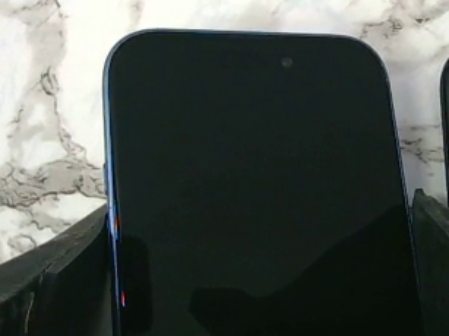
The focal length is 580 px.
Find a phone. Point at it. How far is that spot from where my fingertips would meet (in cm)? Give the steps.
Where the fingertips would meet: at (277, 212), depth ≈ 14.9 cm
Phone: at (253, 162), depth ≈ 13.2 cm
Forward = object depth - fingertip depth = 13.2 - 14.9 = -1.7 cm
Right of the fingertips ≈ -0.5 cm
Down from the fingertips ≈ -1.4 cm
Distance = √(forward² + right² + down²) = √((-1.7)² + (-0.5)² + (-1.4)²) = 2.3 cm
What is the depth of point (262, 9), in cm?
19.4
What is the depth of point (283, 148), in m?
0.135
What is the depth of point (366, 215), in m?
0.137
